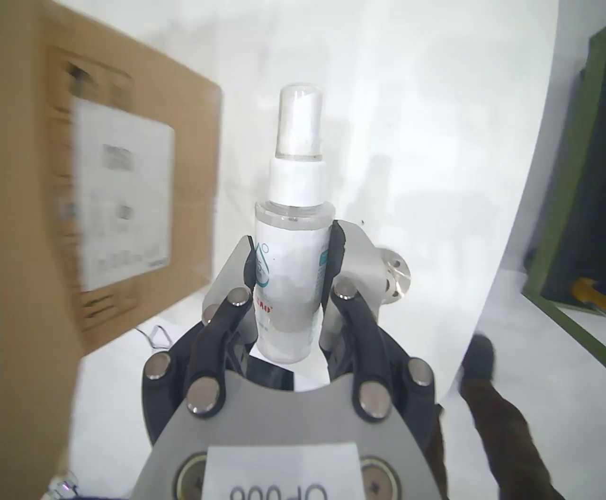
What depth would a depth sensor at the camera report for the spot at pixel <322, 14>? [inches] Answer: About 7.5 inches
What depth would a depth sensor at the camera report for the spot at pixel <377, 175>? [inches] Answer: About 8.0 inches
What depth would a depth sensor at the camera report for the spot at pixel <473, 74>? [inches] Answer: About 6.4 inches
